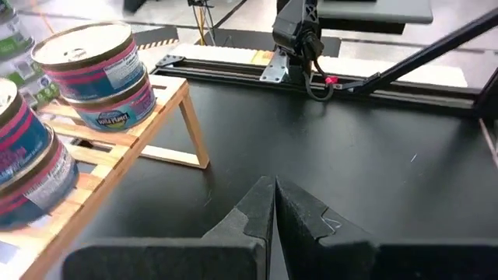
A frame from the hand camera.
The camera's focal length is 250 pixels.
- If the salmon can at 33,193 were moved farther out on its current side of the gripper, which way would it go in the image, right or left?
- left
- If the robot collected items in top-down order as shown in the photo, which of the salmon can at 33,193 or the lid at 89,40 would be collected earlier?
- the lid
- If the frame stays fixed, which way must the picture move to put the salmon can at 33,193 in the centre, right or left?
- right
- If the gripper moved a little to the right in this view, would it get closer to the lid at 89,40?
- no
